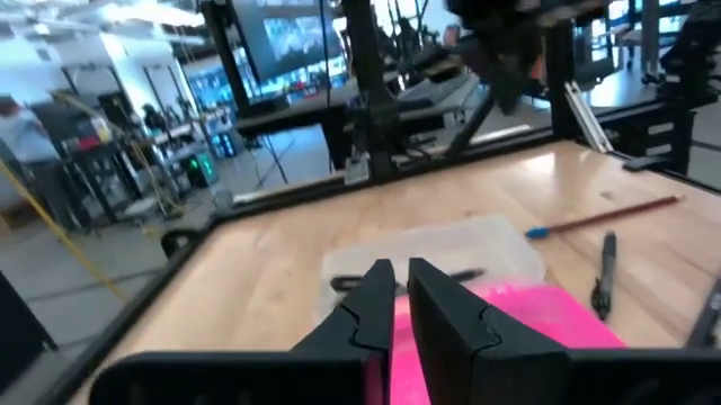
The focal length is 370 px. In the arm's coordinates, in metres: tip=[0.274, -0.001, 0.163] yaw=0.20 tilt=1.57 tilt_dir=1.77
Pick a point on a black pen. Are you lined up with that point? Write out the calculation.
Black pen: pixel (604, 282)
Going straight down, the gripper lands: below the image
Gap right in the image ≈ 0.171 m
Gap up in the image ≈ 0.187 m
Image right, in the arm's axes = (cos(yaw), sin(yaw)) = (cos(0.20), sin(0.20)) = (0.980, 0.199)
Image up, in the arm's axes = (-sin(yaw), cos(yaw)) = (-0.199, 0.980)
Move = gap right × image right + gap up × image up = 0.171 × (0.980, 0.199) + 0.187 × (-0.199, 0.980) = (0.130, 0.217) m
Target = tip + move = (0.274, -0.001) + (0.130, 0.217) = (0.404, 0.216) m
Distance to move = √(0.130² + 0.217²) = 0.253 m
Lined up (within 0.02 m)? 0.253 ≥ 0.02, so no
